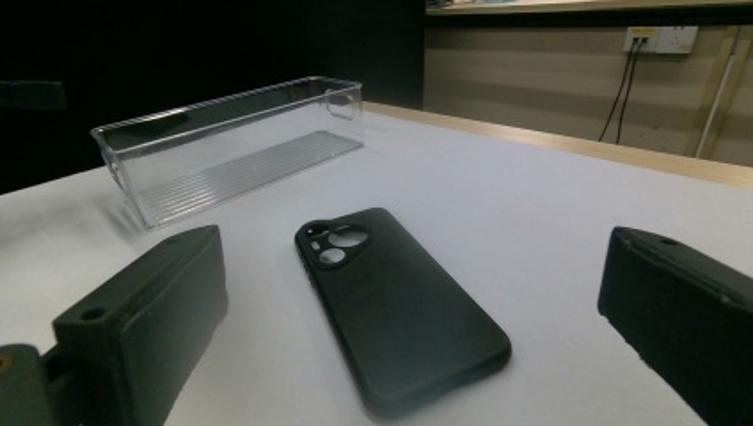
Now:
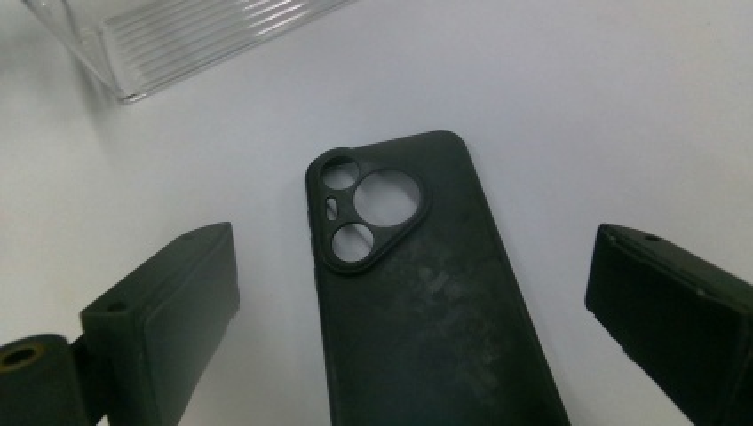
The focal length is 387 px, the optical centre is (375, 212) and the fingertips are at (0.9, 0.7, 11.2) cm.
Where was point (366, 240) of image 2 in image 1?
[339, 256]
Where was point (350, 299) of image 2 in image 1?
[336, 279]
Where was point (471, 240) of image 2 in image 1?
[404, 248]
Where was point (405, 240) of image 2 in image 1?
[363, 251]
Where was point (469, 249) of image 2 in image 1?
[404, 252]
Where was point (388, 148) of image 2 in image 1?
[344, 217]
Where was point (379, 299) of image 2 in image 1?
[354, 279]
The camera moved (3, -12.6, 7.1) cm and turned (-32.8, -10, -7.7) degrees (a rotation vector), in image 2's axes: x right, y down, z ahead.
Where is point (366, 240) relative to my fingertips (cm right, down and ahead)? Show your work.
Match in image 1: (339, 256)
Lens distortion: small
Without the rotation = (339, 256) rotated by (32.8, 10, 7.7) degrees = (419, 20)
Shift in y = 20 - 240 = -220 px
Pixels from centre = 20 - 212 = -192 px
Depth = (focal length · move down - pixels from centre · move ahead) / shift = (387 · (-12.6) - (-192) · 7.1) / (-220) = (-4876.2 - (-1363.2)) / (-220) = -3513 / (-220) = 16.0 cm
Right of the camera = (x - centre x) · depth / focal length = (366 - 375) · 16.0 / 387 = -0.4 cm
Down from the camera = (y - centre y) · depth / focal length = (240 - 212) · 16.0 / 387 = 1.2 cm
From the fingertips = (right, down, depth) - fingertips = (-0.4, 1.2, 16.0) - (0.9, 0.7, 11.2) = (-1.3, 0.5, 4.8) cm
Between the fingers? no
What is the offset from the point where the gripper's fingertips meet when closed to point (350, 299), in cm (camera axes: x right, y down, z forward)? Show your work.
Match in image 1: (336, 279)
Lens distortion: small
Without the rotation = (336, 279) rotated by (32.8, 10, 7.7) degrees = (412, 47)
Shift in y = 47 - 299 = -252 px
Pixels from centre = 47 - 212 = -165 px
Depth = (focal length · move down - pixels from centre · move ahead) / shift = (387 · (-12.6) - (-165) · 7.1) / (-252) = (-4876.2 - (-1171.5)) / (-252) = -3704.7 / (-252) = 14.7 cm
Right of the camera = (x - centre x) · depth / focal length = (350 - 375) · 14.7 / 387 = -0.9 cm
Down from the camera = (y - centre y) · depth / focal length = (299 - 212) · 14.7 / 387 = 3.3 cm
From the fingertips = (right, down, depth) - fingertips = (-0.9, 3.3, 14.7) - (0.9, 0.7, 11.2) = (-1.8, 2.6, 3.5) cm
Between the fingers? no
